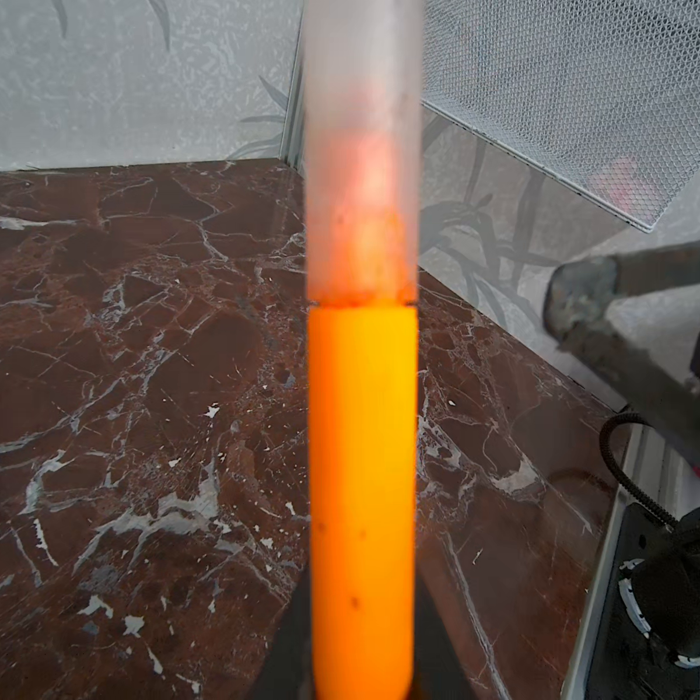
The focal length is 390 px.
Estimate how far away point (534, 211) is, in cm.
57.1
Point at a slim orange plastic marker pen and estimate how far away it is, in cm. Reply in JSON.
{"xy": [360, 35], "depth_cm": 4.3}
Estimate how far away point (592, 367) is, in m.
0.094
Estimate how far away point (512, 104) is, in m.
0.525
